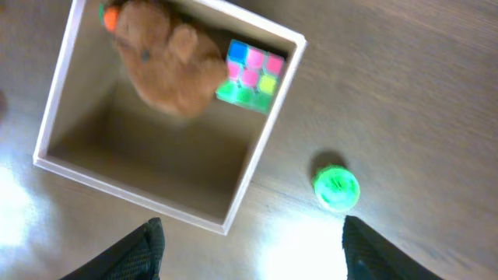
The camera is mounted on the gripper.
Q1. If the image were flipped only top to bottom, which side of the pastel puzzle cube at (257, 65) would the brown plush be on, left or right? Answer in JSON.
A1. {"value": "left"}

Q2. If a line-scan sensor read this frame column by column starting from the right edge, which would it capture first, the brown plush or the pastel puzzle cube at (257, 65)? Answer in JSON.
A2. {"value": "the pastel puzzle cube"}

